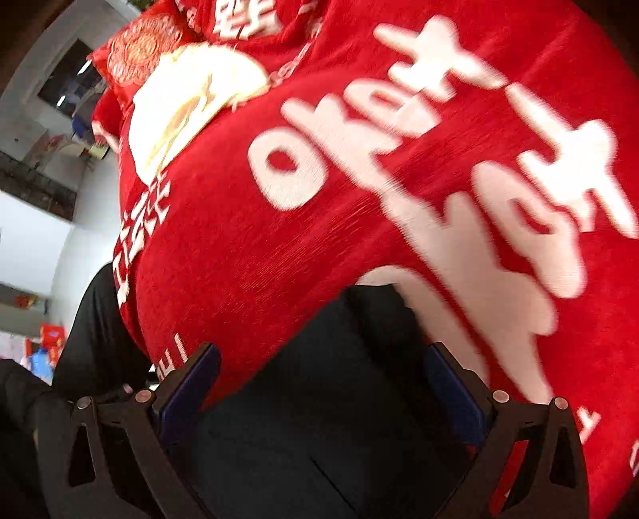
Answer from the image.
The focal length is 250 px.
At which pixel can you see any black fabric, and how far away, in m?
[320, 399], 0.124 m
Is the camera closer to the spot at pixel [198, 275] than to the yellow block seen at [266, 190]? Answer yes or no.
This photo doesn't show any yellow block.
Is the spot at pixel [332, 314] or the spot at pixel [194, 116] the nearer one?
The spot at pixel [332, 314]
